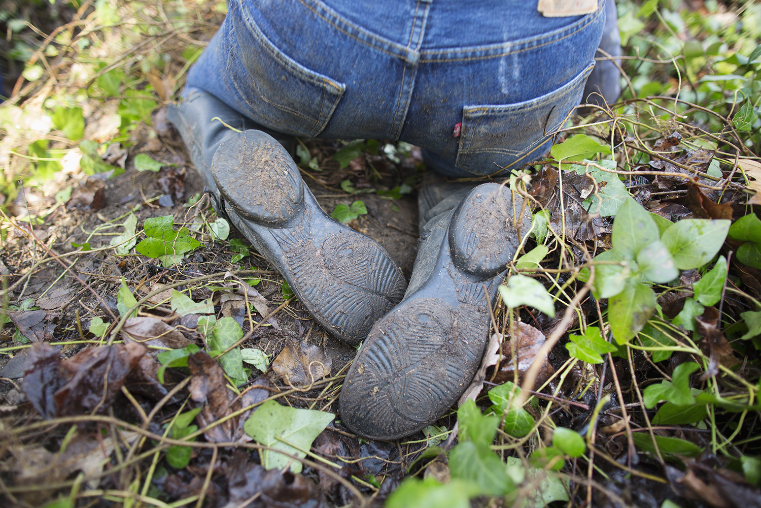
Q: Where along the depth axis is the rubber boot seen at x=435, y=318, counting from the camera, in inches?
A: 19.4 in.
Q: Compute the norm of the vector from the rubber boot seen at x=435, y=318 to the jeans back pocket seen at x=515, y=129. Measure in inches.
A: 8.8 in.
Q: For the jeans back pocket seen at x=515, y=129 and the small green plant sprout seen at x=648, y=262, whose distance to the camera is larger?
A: The jeans back pocket.
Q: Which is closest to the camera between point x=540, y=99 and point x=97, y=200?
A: Point x=540, y=99.
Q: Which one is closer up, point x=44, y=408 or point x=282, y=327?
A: Point x=44, y=408.
